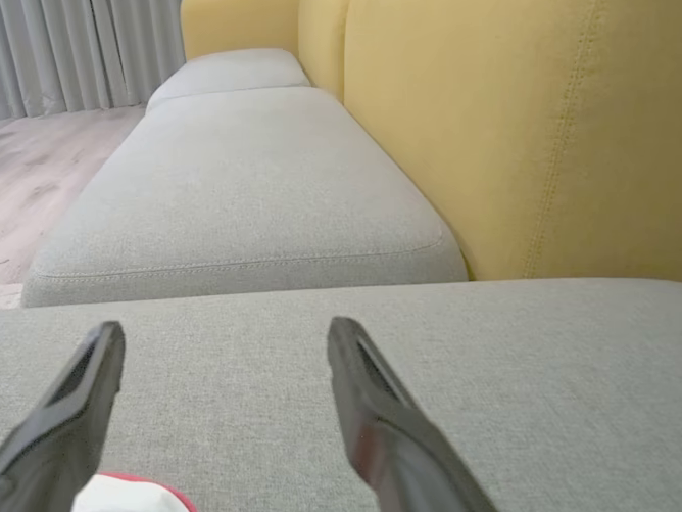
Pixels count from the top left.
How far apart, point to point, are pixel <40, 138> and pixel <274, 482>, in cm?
304.3 centimeters

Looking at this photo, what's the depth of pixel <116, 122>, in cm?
295.1 centimeters

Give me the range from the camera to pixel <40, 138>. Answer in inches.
104.6 inches

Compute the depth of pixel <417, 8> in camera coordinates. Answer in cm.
88.3 centimeters

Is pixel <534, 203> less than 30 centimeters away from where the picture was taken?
no

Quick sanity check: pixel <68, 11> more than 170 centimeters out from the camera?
yes

